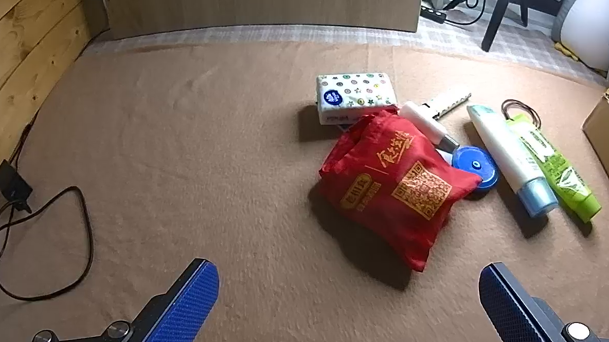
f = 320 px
Would a sleeve tailored to the pale blue cap near <535, 195> be too loose on the red bag near <383, 174>?
No
Would you advise leaving a smaller empty area for the pale blue cap near <535, 195> than for the red bag near <383, 174> on a desk?
Yes
